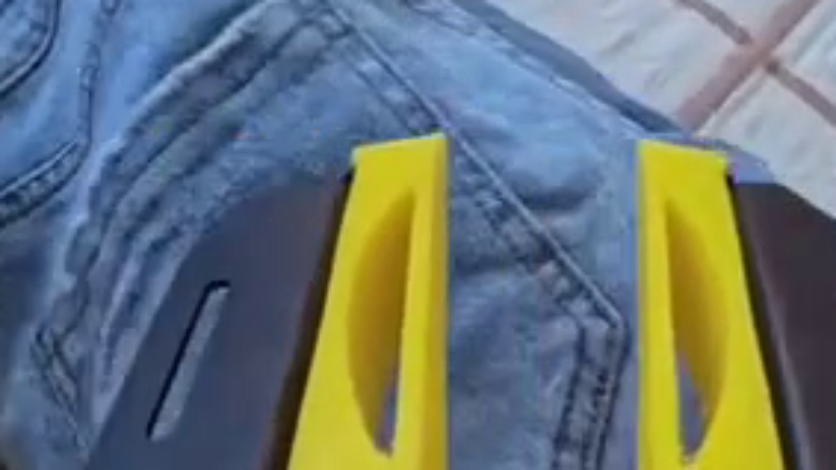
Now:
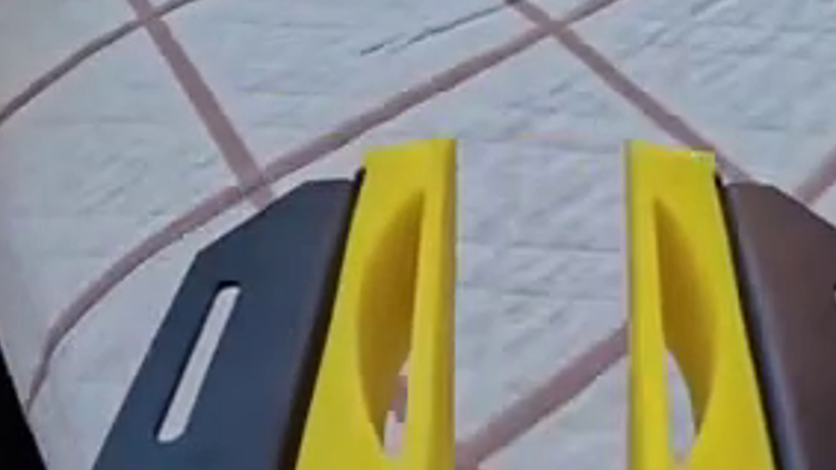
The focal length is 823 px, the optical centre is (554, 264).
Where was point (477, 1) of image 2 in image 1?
out of view
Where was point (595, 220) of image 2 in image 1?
out of view
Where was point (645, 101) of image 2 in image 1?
out of view
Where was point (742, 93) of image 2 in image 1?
out of view
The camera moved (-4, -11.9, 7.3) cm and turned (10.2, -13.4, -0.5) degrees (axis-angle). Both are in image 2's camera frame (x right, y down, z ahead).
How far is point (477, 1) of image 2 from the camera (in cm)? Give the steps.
Same point in image 1: out of view, so can't triangulate
Estimated depth ≈ 49.2 cm
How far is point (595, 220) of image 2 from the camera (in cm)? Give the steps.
Same point in image 1: out of view, so can't triangulate
Estimated depth ≈ 38.5 cm
